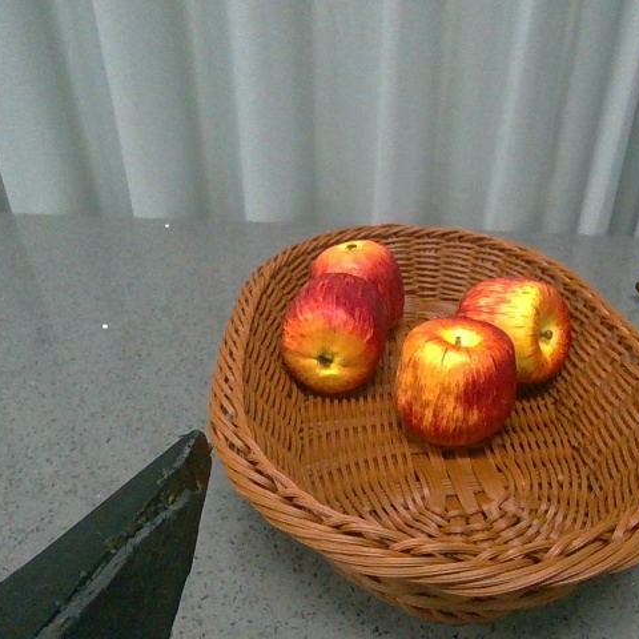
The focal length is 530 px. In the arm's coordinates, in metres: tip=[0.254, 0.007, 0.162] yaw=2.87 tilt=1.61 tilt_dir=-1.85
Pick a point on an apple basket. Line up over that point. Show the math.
Apple basket: pixel (457, 559)
Spot straight below the gripper: below the picture
Gap right in the picture ≈ 0.021 m
Gap up in the picture ≈ 0.039 m
Picture right, in the arm's axes = (cos(yaw), sin(yaw)) = (cos(2.87), sin(2.87)) = (-0.963, 0.268)
Picture up, in the arm's axes = (-sin(yaw), cos(yaw)) = (-0.268, -0.963)
Move = gap right × picture right + gap up × picture up = 0.021 × (-0.963, 0.268) + 0.039 × (-0.268, -0.963) = (-0.031, -0.032) m
Goal = tip + move = (0.254, 0.007) + (-0.031, -0.032) = (0.223, -0.025) m
Length of the move = √((-0.031)² + (-0.032)²) = 0.045 m
Lined up to begin with (within 0.02 m)? 0.045 ≥ 0.02, so no
